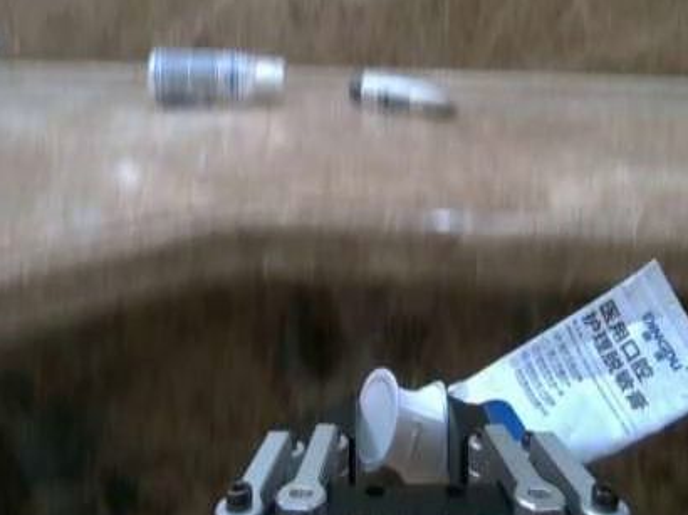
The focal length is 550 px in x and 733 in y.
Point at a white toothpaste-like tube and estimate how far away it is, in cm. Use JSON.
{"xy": [378, 91], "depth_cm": 55.7}
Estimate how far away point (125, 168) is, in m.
0.412
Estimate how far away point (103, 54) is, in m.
0.712
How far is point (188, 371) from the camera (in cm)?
33.3
